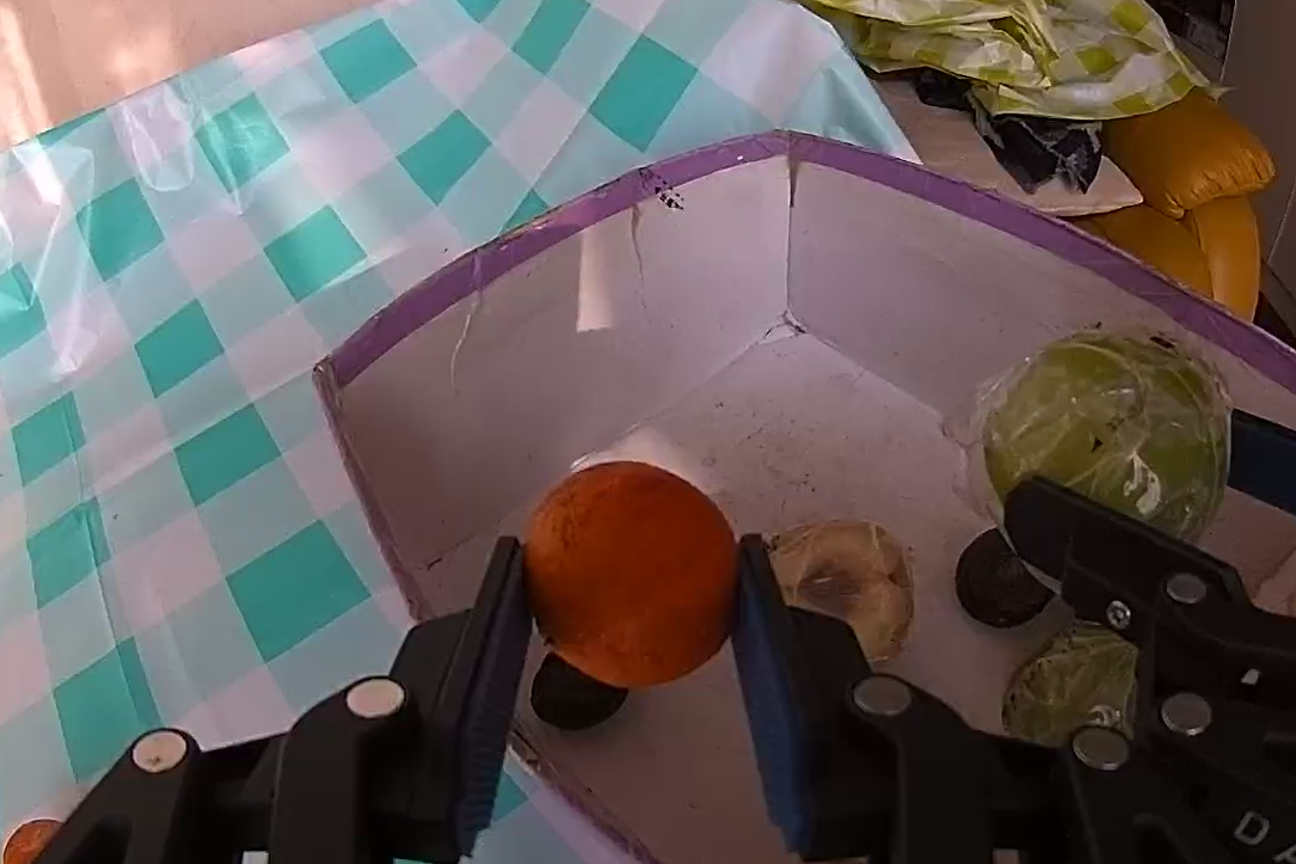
The camera is separated from the orange near (626, 550) by 4 inches.
